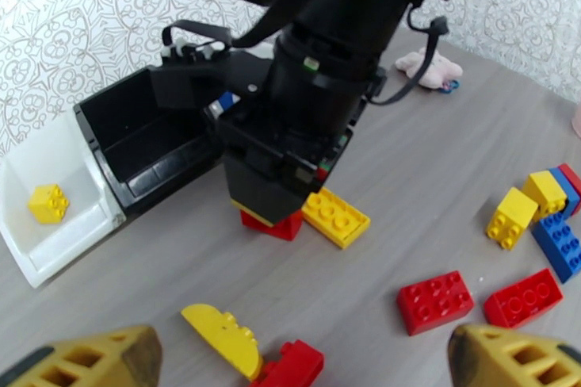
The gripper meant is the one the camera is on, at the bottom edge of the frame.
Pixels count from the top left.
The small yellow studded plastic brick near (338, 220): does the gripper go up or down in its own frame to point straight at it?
down

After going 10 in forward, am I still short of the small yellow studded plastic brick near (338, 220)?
no

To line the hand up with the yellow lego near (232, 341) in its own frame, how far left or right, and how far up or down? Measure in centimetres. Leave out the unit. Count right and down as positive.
[-4.1, 8.0]

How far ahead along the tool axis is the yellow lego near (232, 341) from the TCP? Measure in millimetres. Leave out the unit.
61

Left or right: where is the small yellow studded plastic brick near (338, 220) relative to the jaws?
right

